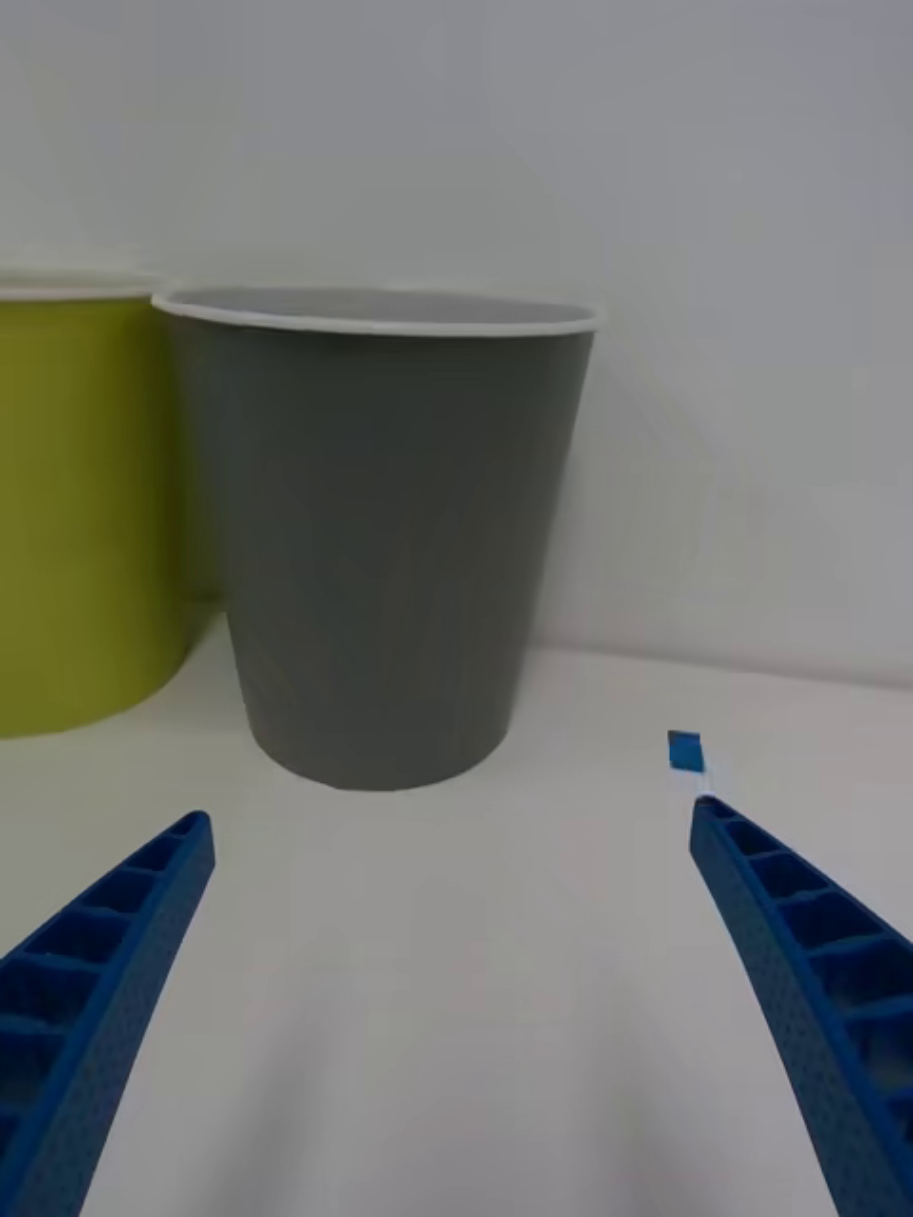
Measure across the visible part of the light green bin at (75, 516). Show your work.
Real span ≈ 26.4 cm
Opposite edges: (92, 278), (92, 717)
Span in the image = 717 - 278 = 439 px
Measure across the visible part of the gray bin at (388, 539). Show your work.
Real span ≈ 28.7 cm
Opposite edges: (373, 289), (373, 790)
Span in the image = 790 - 289 = 501 px
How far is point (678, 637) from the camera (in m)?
0.523
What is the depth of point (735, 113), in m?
0.374
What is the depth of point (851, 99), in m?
0.363
